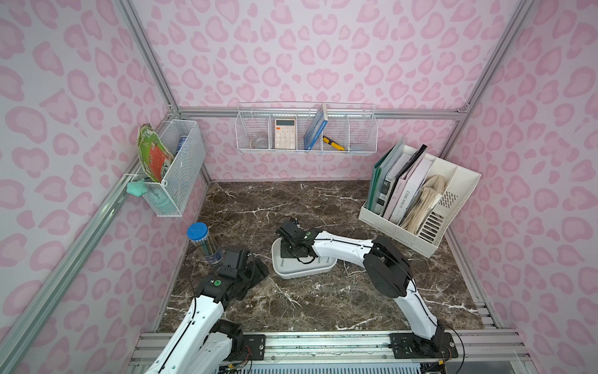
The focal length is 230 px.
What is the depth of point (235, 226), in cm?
105.3
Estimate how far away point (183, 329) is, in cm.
47.1
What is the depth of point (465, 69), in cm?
86.3
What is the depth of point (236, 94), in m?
0.94
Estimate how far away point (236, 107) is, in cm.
92.7
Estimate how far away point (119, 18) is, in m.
0.70
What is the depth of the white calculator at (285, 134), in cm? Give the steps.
Endpoints: (285, 118), (285, 149)
Actual size ≈ 12.7 cm
Size in pixels = 149 − 118 = 31 px
Depth = focal length × actual size ÷ size in pixels = 230 × 12.7 ÷ 31 = 94.2 cm
